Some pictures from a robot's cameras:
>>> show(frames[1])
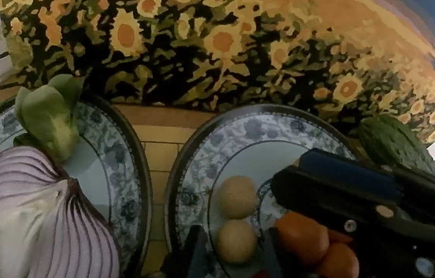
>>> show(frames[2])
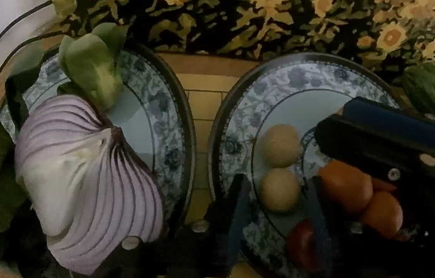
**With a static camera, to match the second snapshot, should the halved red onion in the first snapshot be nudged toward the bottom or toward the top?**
toward the top

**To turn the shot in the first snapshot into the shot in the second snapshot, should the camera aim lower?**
yes

